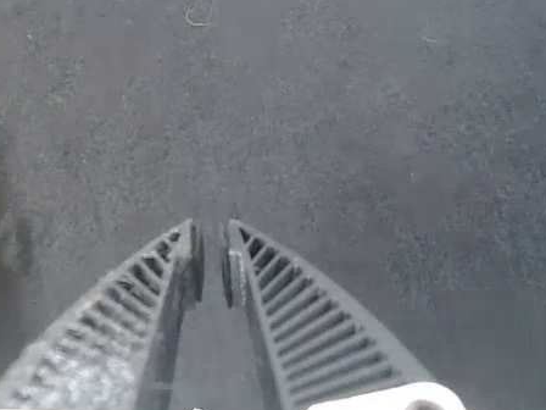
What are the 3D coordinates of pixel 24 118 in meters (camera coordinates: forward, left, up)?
(0.225, 0.103, 0.036)

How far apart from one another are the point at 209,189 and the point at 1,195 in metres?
0.083

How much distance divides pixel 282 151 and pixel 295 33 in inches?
2.03

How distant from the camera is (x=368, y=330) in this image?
0.327ft

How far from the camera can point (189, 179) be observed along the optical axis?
0.214 meters

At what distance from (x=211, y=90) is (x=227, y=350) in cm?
10.1

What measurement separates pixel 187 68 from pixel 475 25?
120 millimetres

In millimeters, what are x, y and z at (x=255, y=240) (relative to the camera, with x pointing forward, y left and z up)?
(128, 4, -8)

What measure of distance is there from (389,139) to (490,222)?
47mm

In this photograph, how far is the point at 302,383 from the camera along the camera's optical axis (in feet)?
0.298

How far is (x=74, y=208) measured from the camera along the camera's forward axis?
21.3 cm

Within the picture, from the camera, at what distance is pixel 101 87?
0.746ft

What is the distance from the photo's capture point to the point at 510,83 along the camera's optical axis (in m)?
0.218

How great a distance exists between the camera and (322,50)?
0.730 feet

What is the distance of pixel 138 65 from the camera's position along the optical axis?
0.228 meters

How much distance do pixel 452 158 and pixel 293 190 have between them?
0.202ft

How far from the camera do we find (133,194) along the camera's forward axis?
0.213 m

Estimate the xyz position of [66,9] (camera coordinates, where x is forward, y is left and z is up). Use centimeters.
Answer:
(23.8, 9.2, 8.7)
